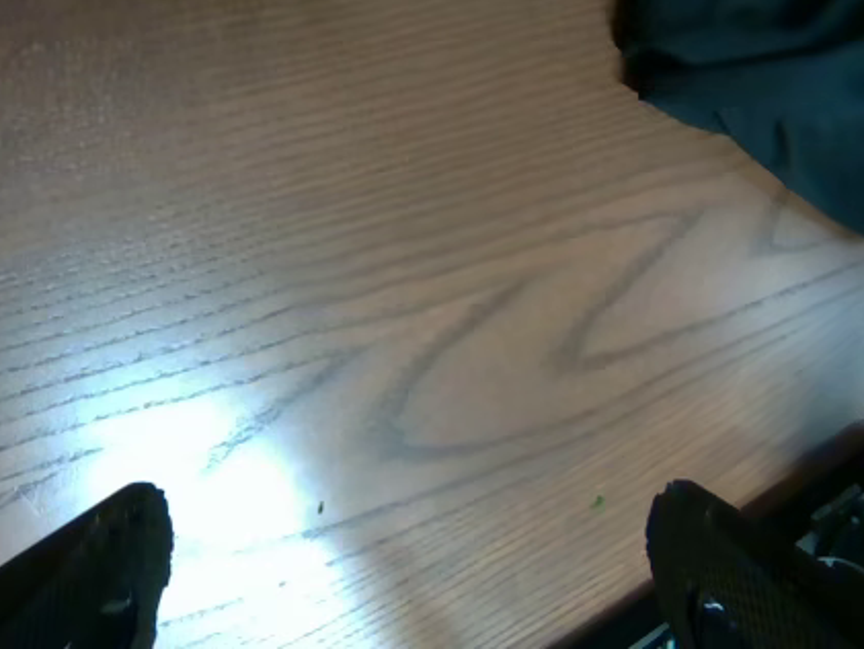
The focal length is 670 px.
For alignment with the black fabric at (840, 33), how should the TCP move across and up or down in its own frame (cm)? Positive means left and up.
(-19.1, 4.1)
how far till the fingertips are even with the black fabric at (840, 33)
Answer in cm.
24.3
